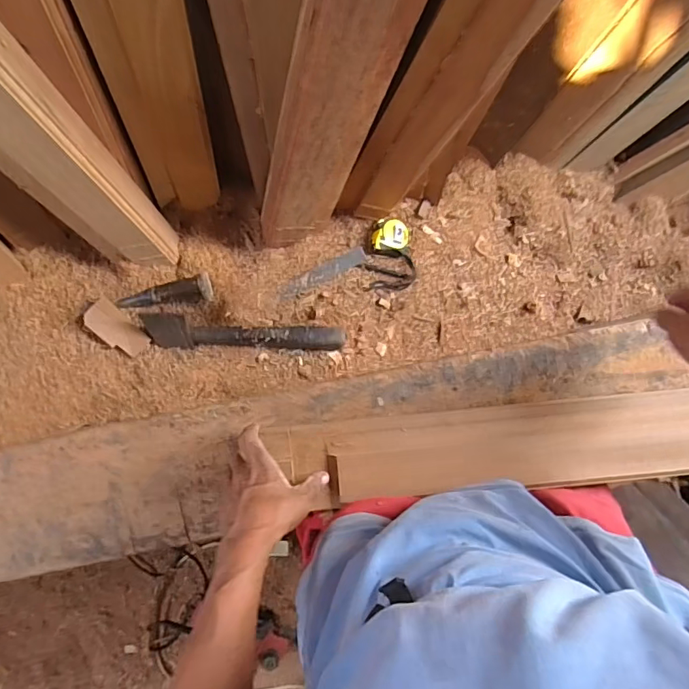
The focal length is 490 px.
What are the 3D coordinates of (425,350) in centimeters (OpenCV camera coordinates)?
(15.8, 1.1, 94.2)

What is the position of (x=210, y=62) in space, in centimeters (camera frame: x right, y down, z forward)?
(-16.8, -35.5, 61.1)

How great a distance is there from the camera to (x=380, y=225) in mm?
869

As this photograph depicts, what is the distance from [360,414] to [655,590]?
362 mm

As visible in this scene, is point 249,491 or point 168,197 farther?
point 168,197

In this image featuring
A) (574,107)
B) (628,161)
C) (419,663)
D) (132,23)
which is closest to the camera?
(419,663)

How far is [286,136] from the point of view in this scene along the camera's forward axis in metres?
0.621

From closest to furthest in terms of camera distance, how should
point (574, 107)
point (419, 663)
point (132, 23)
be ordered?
point (419, 663) < point (132, 23) < point (574, 107)

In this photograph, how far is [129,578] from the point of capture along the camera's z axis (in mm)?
1266

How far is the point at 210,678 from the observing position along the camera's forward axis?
1.283 ft

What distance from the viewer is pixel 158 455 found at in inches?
25.15

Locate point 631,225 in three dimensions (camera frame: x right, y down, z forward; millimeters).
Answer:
(628, -261, 1067)

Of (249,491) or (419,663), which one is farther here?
(249,491)

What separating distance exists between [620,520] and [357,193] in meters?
0.599

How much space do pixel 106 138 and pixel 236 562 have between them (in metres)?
0.524

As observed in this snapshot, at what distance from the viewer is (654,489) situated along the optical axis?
1227mm

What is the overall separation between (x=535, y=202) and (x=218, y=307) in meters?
0.656

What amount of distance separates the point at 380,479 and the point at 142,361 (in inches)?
18.43

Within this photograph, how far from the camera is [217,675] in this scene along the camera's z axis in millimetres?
394

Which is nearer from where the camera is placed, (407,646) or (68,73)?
(407,646)

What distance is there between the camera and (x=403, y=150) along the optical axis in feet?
2.274

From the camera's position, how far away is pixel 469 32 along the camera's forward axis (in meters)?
0.493

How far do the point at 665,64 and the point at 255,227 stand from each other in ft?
2.150
